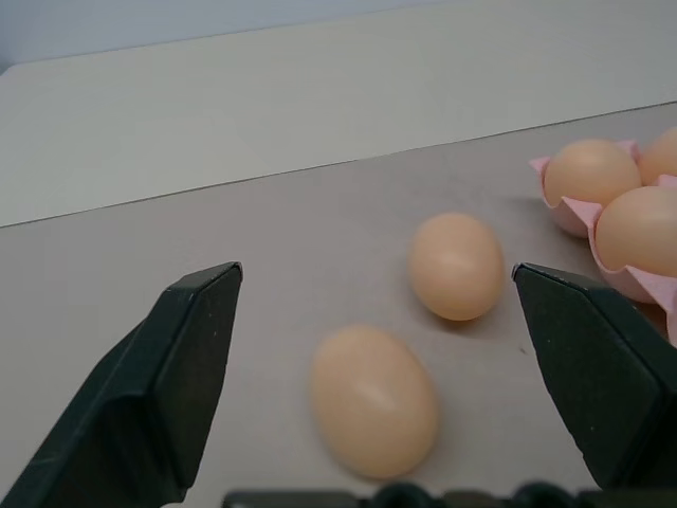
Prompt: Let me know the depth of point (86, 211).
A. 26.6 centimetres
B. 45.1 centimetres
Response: A

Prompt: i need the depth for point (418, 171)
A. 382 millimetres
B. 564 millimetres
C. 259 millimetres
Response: C

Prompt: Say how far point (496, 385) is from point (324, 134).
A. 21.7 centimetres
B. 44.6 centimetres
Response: A

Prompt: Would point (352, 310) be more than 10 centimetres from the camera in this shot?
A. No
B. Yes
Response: B

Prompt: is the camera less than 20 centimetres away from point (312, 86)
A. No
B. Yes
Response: A

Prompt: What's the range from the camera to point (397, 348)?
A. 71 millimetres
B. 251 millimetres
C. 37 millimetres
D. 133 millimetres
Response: D

